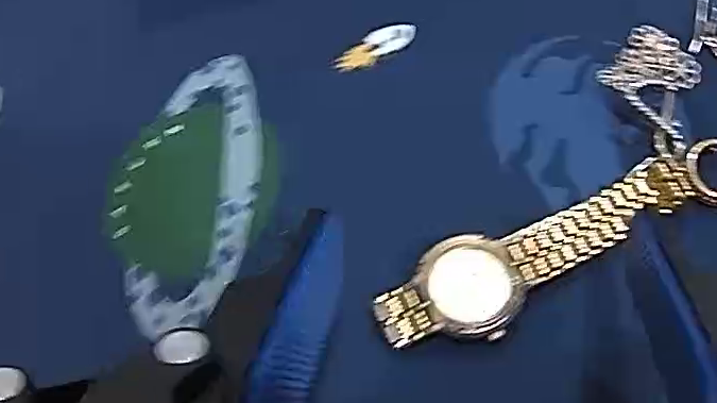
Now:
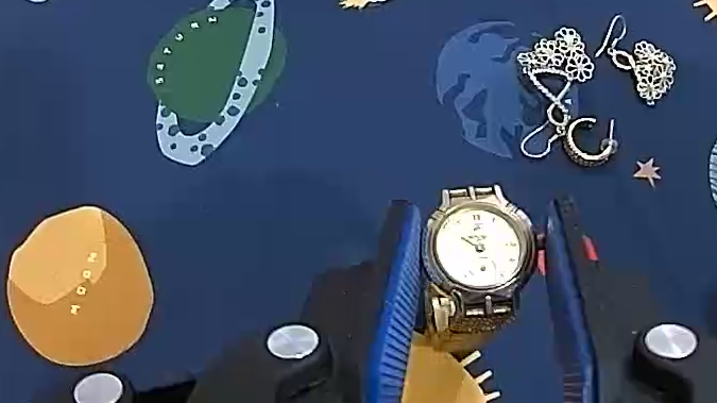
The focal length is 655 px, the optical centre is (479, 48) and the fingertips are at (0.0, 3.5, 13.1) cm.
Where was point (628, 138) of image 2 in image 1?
out of view
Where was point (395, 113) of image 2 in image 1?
[449, 200]
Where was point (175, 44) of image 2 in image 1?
[134, 174]
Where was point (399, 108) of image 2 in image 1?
[454, 192]
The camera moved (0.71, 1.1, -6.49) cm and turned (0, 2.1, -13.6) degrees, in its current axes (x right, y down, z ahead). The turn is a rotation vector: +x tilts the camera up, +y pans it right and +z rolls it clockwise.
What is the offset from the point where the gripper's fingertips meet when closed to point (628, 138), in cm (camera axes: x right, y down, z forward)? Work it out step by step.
Match in image 1: out of view, so can't triangulate
Estimated depth ~ 22.4 cm
Right of the camera ~ 5.2 cm
Down from the camera ~ 3.2 cm
Offset = (right, down, depth) - fingertips = (5.2, 3.2, 22.4) - (0.0, 3.5, 13.1) = (5.2, -0.3, 9.3) cm
Between the fingers? no
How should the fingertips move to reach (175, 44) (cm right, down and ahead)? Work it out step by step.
Match in image 1: (134, 174)
Lens distortion: too large to triangulate
Estimated depth ~ 20.4 cm
Right of the camera ~ -10.2 cm
Down from the camera ~ -0.1 cm
Offset = (right, down, depth) - fingertips = (-10.2, -0.1, 20.4) - (0.0, 3.5, 13.1) = (-10.2, -3.6, 7.3) cm
Between the fingers? no
